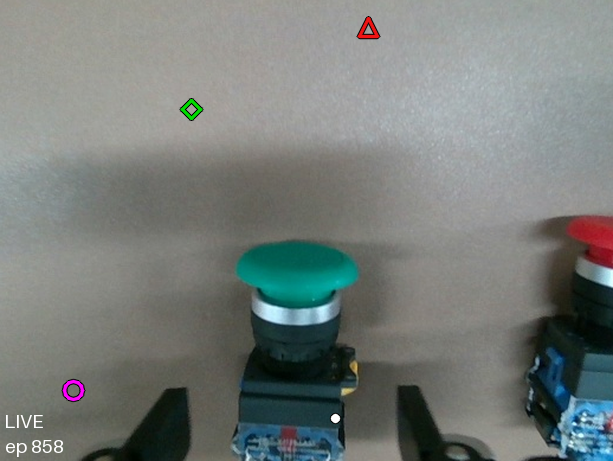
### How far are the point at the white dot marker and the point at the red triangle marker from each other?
5.0 in

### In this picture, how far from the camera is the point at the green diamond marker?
6.3 in

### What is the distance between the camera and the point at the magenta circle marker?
7.1 in

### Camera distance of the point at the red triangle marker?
5.9 in

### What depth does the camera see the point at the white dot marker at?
5.7 in

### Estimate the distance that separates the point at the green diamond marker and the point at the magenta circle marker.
4.6 in

